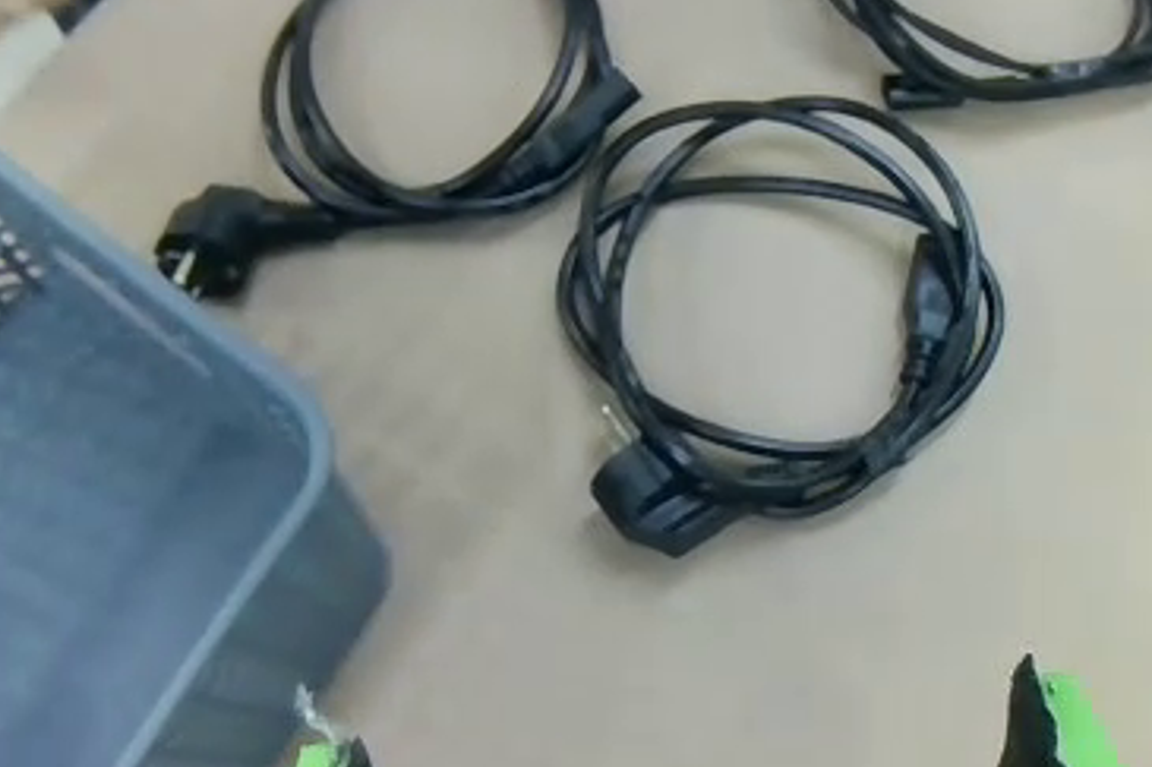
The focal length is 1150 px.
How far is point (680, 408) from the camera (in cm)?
40.8
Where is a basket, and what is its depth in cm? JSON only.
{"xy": [36, 538], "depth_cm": 37.7}
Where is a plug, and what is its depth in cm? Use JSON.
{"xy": [661, 512], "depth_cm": 37.1}
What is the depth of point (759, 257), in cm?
42.9
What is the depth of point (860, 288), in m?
0.43
